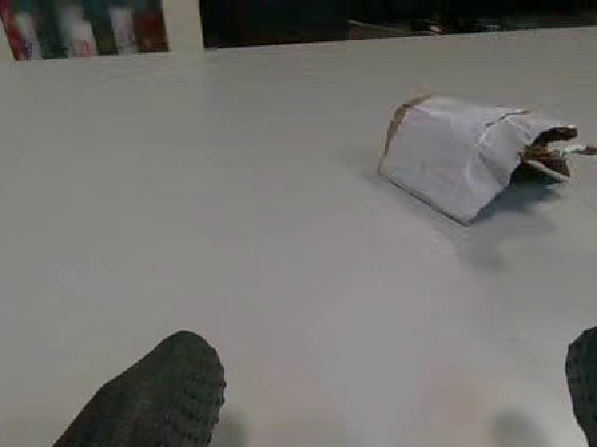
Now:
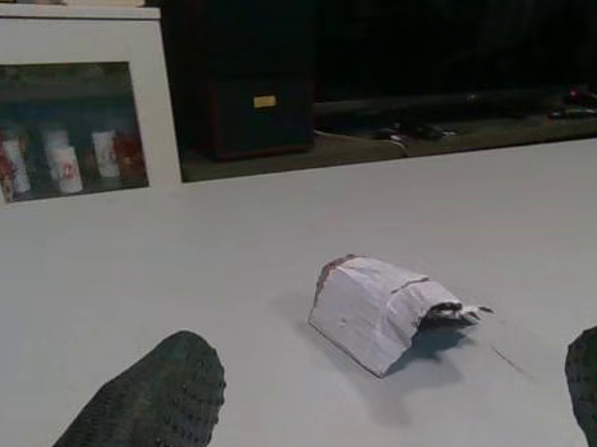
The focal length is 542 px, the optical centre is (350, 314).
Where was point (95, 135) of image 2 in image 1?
[112, 12]
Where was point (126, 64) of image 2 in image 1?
out of view
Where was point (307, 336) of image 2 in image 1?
[378, 186]
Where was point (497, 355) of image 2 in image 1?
[594, 210]
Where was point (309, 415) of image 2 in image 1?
[392, 257]
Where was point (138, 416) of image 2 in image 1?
on the gripper
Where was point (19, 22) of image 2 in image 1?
out of view
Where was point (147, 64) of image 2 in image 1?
out of view
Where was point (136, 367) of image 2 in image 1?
on the gripper
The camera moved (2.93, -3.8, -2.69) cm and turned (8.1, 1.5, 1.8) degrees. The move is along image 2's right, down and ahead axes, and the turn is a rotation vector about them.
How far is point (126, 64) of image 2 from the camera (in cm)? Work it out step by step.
Match in image 1: out of view, so can't triangulate
Depth ≈ 91.2 cm
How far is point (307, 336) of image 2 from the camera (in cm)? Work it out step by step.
Match in image 1: (378, 186)
Lens distortion: small
Without the rotation = (378, 186) rotated by (-8.1, -1.5, -1.8) degrees = (361, 264)
Shift in y = 264 - 336 = -72 px
Pixels from centre = 264 - 314 = -50 px
Depth = (focal length × move down - pixels from centre × move ahead) / shift = (542 × (-3.8) - (-50) × (-2.69)) / (-72) = (-2059.6 - 134.5) / (-72) = -2194.1 / (-72) = 30.5 cm
